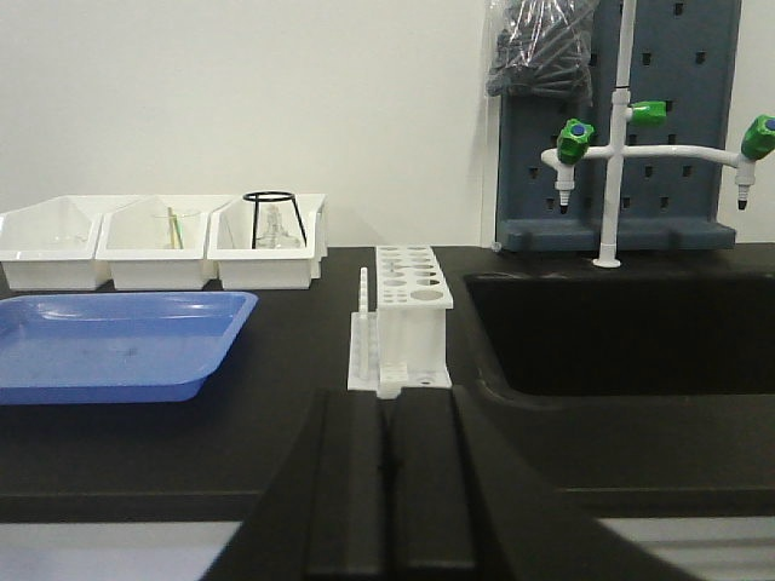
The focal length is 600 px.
Question: Viewed in portrait after a clockwise quarter-turn, does the blue plastic tray at (114, 347) lie toward the bottom or top?
A: top B: bottom
Answer: A

Question: Which of the image's two halves, right or left, should you print if you want the blue plastic tray at (114, 347) out of the print?
A: right B: left
Answer: A

